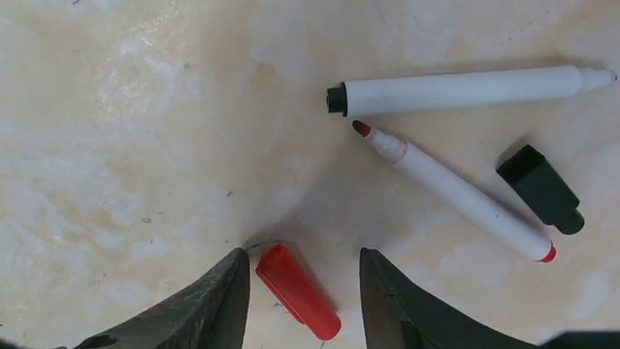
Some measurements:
1. If the red pen cap at pixel [298, 291] is nudged a bit to the left in the camera view, does the horizontal gap between it and the black cap at pixel [540, 188] shrink?
no
2. Which side of the image centre has room free of the black cap at pixel [540, 188], left or right?
left
